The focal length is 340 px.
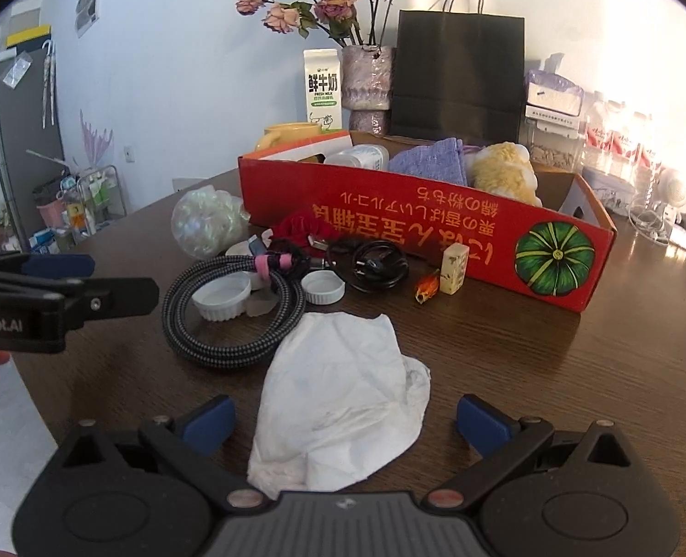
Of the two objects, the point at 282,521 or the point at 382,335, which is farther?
the point at 382,335

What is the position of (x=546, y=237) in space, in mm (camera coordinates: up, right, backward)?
(32, 139, -205)

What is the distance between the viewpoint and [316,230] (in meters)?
0.254

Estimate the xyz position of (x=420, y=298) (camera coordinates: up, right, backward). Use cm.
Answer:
(-1.3, 5.1, -22.4)

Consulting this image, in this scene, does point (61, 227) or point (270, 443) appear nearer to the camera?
point (270, 443)

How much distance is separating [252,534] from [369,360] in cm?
12.9

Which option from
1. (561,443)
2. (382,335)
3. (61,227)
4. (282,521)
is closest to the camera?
(282,521)

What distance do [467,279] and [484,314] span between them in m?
0.043

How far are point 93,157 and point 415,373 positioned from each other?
2.239m

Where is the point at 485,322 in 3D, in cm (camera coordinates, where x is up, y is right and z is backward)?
(-2.7, 9.4, -21.0)

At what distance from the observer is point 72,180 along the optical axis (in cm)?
147.5

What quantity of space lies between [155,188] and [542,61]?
59.78 inches

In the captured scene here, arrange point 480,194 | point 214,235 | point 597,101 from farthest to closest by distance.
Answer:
1. point 597,101
2. point 214,235
3. point 480,194

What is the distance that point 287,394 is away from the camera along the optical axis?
14.6 centimetres

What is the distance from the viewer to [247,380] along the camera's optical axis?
0.561 feet

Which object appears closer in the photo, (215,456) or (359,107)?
(215,456)

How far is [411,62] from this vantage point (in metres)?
0.576

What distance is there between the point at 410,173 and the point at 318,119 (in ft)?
1.376

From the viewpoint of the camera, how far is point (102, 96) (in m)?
1.292

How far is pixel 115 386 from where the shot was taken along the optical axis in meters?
0.163

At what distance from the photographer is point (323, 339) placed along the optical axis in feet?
0.591

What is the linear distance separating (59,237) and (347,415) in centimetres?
251.3

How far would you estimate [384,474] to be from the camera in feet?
0.408
